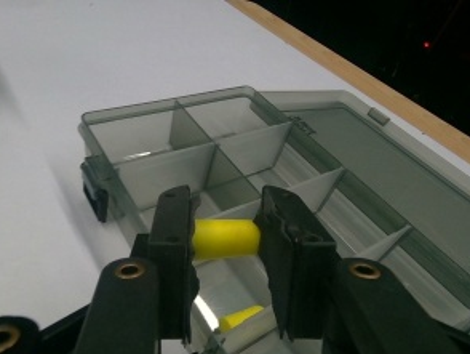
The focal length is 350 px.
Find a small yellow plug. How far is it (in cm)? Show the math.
Pixel: (223, 239)
Edge pixels: (226, 220), (226, 257)
Size in the image = 257 - 220 = 37 px
True size ≈ 1.1 cm
Distance from the camera = focal length * true size / size in the image = 350 * 1.1 / 37 = 10.4 cm
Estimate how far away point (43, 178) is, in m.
0.220
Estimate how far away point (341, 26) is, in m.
1.340
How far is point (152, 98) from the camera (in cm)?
30.4
